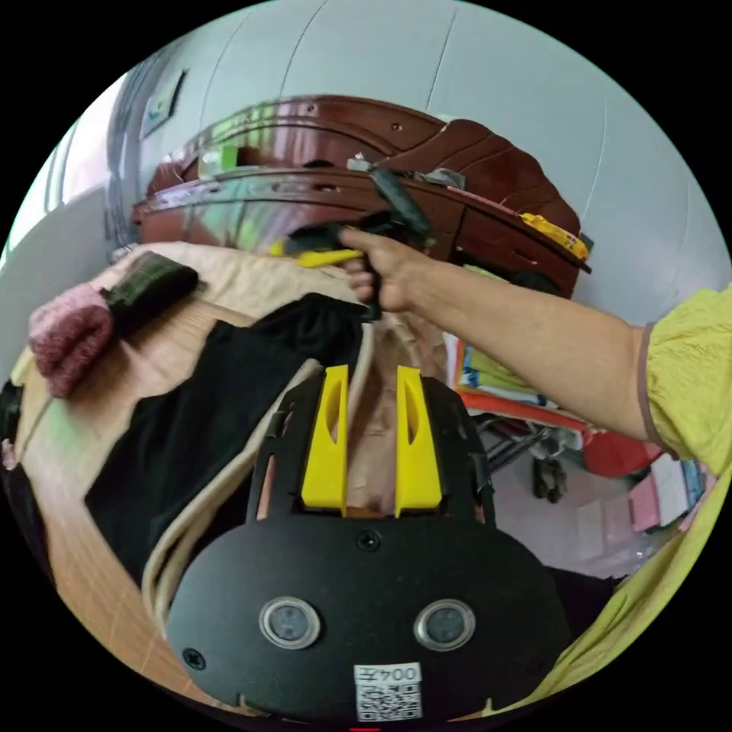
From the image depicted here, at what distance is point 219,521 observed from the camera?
21.9 centimetres

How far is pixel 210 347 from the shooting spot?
0.39m

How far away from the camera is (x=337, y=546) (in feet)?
0.14

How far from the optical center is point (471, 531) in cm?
4.4

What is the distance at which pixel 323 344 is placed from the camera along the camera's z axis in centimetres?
40.7
